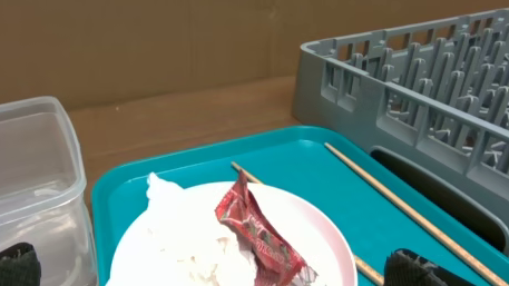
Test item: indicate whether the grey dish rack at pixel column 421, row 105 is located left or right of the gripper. Right.
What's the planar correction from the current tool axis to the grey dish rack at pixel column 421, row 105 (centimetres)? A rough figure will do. Right 20 cm, down 5 cm.
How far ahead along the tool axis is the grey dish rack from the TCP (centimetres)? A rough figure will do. 25 cm.
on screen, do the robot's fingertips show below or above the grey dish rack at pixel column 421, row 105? Below.
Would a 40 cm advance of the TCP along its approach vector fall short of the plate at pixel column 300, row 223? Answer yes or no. No.
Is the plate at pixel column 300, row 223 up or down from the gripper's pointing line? Down.
